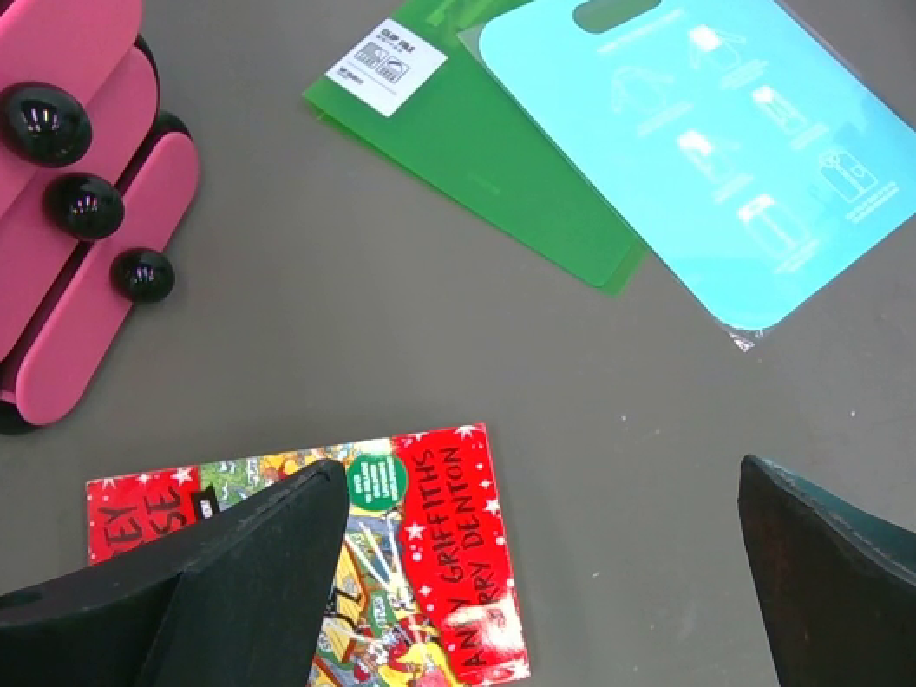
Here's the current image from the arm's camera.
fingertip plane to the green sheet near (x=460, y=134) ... 34.7 centimetres
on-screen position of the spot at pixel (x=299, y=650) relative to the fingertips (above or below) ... Below
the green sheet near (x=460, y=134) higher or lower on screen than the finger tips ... Higher
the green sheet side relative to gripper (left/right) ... Left
